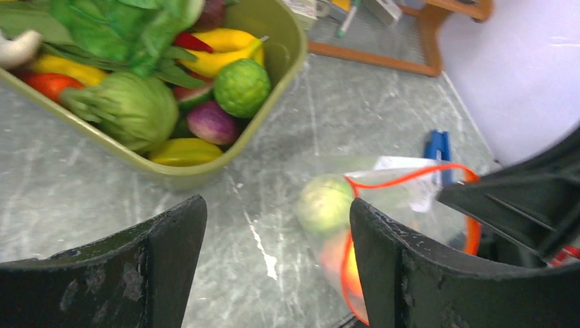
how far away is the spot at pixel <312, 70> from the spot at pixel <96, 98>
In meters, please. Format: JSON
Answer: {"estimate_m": 0.392}
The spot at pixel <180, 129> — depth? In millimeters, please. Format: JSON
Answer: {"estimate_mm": 412}
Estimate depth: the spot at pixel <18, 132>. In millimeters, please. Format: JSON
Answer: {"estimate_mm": 382}
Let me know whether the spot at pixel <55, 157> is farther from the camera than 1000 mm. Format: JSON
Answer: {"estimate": false}
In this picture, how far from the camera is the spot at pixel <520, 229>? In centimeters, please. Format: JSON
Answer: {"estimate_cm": 23.2}
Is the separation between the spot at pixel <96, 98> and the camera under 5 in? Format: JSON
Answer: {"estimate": false}
